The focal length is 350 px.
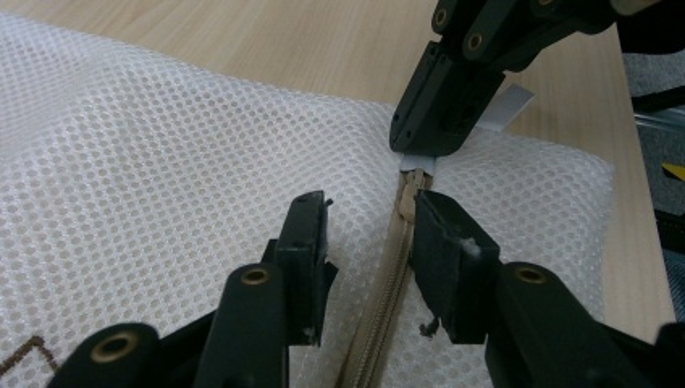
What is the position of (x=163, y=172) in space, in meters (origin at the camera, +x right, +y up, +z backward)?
(-0.069, 0.009, -0.135)

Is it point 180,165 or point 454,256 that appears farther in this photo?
point 180,165

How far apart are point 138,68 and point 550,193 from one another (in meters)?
0.18

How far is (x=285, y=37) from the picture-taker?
18.1cm

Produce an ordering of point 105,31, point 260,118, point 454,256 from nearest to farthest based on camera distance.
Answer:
point 454,256 → point 260,118 → point 105,31

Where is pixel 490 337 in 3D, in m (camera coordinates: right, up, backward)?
(0.030, -0.029, -0.071)

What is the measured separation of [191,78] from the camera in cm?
15.7

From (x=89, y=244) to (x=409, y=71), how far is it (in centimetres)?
15.2

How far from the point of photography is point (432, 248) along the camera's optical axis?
0.08 m

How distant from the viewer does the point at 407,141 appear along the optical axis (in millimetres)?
127

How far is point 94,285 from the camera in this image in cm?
11.2

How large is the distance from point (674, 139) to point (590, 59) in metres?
1.25

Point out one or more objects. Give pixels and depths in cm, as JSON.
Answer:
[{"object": "beige zipper", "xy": [385, 306], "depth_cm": 11.2}]

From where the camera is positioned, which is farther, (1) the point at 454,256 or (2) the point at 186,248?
(2) the point at 186,248

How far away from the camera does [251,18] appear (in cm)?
18.9

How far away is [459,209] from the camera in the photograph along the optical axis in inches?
3.30

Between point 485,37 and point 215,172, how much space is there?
103 mm

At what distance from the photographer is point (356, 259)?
0.12 metres
